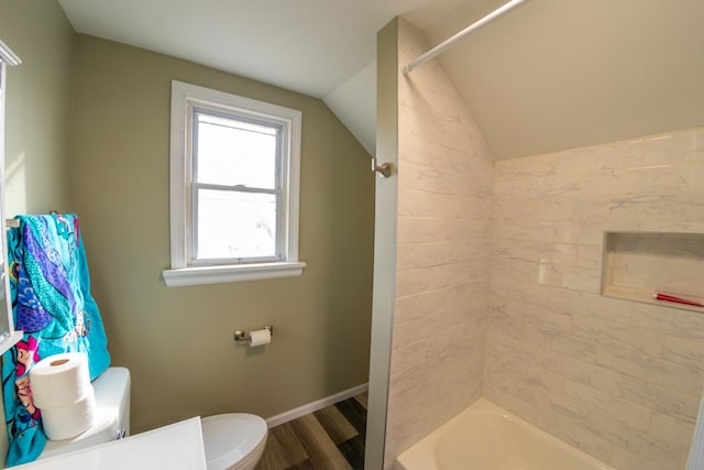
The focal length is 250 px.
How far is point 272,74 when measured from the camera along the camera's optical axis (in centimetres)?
155

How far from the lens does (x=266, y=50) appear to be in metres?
1.33

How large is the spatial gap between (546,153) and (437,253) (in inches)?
33.8

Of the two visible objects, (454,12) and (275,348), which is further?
(275,348)

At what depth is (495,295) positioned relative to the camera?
1648 millimetres

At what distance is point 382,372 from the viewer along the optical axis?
1185 mm

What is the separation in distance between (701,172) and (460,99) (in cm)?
101

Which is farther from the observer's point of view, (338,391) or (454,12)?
(338,391)

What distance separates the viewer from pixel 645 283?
1.18m

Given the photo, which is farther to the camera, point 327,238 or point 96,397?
point 327,238

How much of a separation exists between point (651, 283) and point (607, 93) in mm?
880

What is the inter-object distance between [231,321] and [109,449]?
37.4 inches

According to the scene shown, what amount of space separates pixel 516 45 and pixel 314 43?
3.05ft

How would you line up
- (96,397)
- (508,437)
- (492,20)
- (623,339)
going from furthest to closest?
(508,437)
(623,339)
(96,397)
(492,20)

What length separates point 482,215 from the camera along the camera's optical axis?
1565 millimetres

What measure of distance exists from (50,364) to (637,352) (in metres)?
2.23

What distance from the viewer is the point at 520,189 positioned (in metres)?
1.52

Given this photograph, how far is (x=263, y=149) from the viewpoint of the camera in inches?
69.4

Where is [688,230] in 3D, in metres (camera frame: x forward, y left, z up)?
(1.02, -1.36, 0.02)

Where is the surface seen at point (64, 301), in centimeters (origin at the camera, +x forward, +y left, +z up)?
(87, 99, -23)

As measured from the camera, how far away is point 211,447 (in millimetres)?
1231

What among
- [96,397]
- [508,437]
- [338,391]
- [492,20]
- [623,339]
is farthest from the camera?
[338,391]

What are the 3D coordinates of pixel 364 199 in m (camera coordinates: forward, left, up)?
(2.10, -0.11, 0.29)
